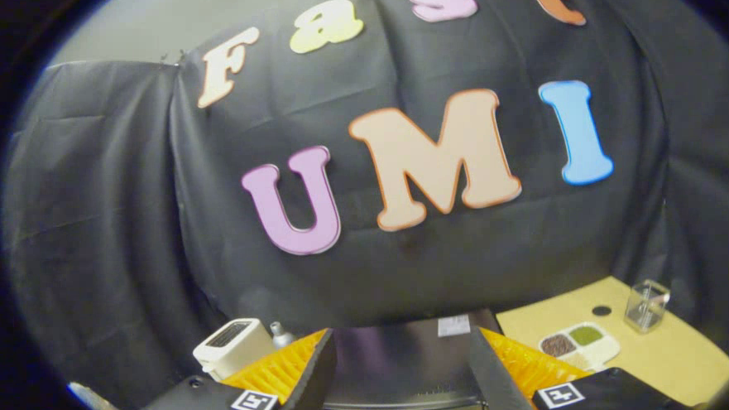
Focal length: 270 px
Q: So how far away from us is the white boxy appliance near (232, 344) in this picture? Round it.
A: 49 cm
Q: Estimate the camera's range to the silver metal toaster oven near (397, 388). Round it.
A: 24 cm
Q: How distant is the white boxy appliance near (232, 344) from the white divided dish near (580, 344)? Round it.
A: 76 cm
